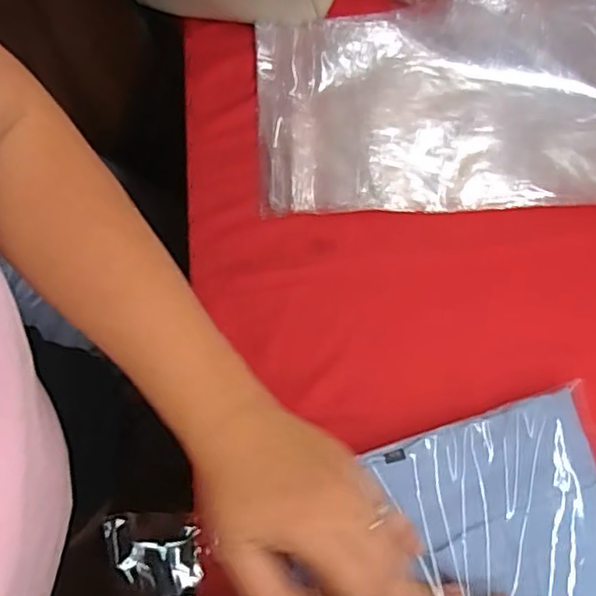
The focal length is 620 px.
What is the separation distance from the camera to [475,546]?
1.466 ft

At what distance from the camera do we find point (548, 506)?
1.485ft

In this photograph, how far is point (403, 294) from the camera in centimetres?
57.4

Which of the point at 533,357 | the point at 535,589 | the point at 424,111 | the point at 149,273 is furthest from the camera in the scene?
the point at 424,111

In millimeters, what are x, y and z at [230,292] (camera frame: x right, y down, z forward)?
(-60, -6, 604)

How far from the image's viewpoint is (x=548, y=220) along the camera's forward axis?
58.2 centimetres

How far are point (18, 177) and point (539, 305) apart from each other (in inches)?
17.16

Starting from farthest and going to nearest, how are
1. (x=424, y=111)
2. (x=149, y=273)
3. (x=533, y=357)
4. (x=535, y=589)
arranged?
(x=424, y=111)
(x=533, y=357)
(x=535, y=589)
(x=149, y=273)

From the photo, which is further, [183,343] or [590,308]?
[590,308]

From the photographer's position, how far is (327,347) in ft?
1.87

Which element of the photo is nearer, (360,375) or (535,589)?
(535,589)

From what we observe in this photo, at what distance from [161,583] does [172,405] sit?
0.535 ft

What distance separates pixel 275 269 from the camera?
1.957 feet

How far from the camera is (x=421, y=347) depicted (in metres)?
0.56

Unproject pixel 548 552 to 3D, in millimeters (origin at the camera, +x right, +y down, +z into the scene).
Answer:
(186, 187, 438)

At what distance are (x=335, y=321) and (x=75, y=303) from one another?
253 mm

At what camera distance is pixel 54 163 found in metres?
0.36

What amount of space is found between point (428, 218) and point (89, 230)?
13.18 inches

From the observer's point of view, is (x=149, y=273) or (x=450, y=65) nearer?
(x=149, y=273)

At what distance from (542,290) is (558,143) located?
0.554 feet

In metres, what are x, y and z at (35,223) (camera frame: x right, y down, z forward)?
(-0.142, -0.042, 0.364)

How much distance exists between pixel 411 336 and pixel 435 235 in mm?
104

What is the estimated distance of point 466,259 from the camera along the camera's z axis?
57.9 cm
